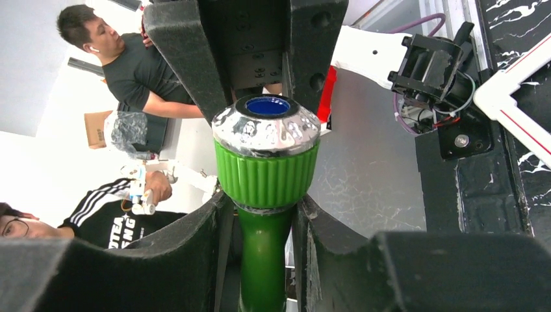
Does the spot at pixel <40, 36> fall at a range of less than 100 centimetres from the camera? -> nope
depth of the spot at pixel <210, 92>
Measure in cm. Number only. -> 13
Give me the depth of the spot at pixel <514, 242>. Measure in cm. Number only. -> 3
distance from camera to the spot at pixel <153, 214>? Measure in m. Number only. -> 1.01
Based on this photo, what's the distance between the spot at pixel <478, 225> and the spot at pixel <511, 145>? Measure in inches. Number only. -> 4
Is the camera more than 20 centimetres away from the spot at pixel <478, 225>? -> yep
